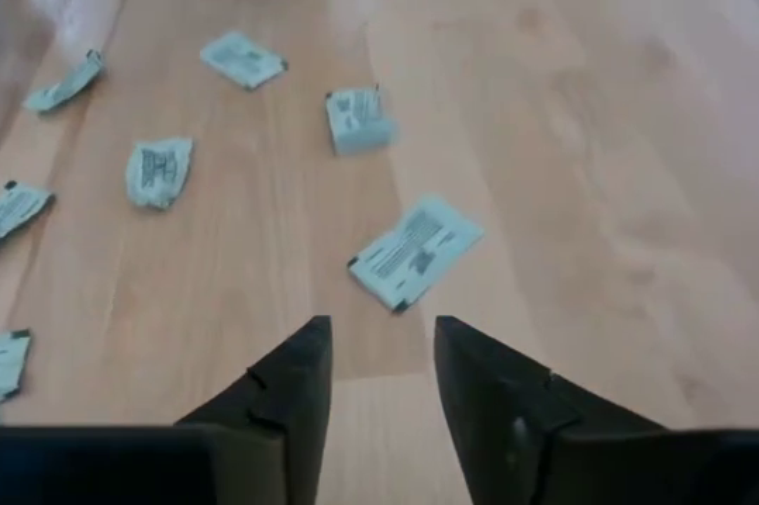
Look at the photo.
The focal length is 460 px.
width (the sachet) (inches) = 1.3
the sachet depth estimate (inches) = 8.5
